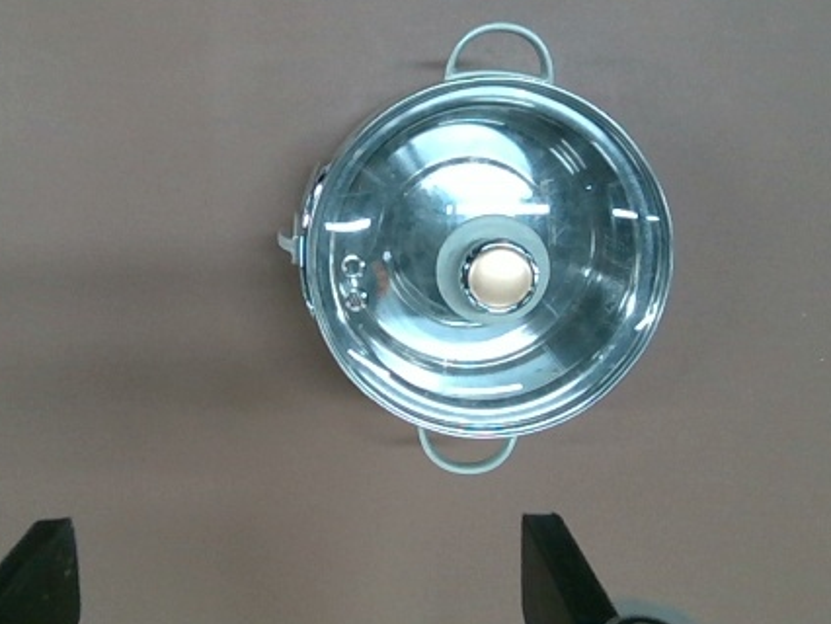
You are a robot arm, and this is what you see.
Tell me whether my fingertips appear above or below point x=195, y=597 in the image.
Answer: In the image, the fingertips are above point x=195, y=597.
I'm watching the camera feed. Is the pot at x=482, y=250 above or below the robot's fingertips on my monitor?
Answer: The pot at x=482, y=250 appears above the robot's fingertips in the picture.
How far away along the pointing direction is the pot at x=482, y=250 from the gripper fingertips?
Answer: 29.0cm ahead.
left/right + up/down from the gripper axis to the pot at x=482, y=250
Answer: Go 9.2cm right and 2.9cm up.
